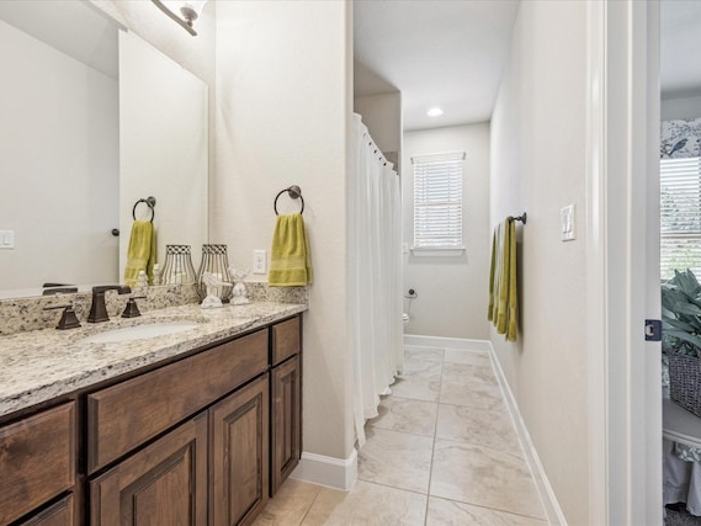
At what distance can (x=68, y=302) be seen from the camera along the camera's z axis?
3.70 ft

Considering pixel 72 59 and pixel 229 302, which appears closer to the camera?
pixel 72 59

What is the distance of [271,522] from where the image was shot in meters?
1.36

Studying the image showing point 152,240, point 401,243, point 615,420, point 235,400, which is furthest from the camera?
point 401,243

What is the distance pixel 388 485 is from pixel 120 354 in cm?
138

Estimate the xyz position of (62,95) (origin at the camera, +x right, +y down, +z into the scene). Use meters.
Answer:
(-0.98, -0.57, 1.13)

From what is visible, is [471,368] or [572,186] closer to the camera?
[572,186]

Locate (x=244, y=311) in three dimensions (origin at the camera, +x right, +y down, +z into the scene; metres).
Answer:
(-0.45, 0.21, 1.42)

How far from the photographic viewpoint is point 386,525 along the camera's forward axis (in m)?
1.35

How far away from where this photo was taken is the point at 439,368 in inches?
127

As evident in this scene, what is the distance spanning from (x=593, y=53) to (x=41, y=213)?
1.77m

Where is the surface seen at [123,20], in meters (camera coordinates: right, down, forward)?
(-0.93, -1.00, 1.36)

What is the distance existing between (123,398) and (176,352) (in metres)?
0.16

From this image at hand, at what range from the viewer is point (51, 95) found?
1.10 metres

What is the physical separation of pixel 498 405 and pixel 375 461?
1.14 meters

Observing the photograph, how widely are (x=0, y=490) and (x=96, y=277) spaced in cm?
87

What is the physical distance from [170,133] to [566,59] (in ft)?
5.59

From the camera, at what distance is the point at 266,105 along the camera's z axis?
1.68 meters

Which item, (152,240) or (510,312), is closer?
(152,240)

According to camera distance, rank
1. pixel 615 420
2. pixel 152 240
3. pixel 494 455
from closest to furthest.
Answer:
pixel 615 420, pixel 152 240, pixel 494 455

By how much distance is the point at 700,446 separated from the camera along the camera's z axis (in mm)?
1112

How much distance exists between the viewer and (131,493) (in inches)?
30.9

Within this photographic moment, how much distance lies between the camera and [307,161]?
1.60 metres
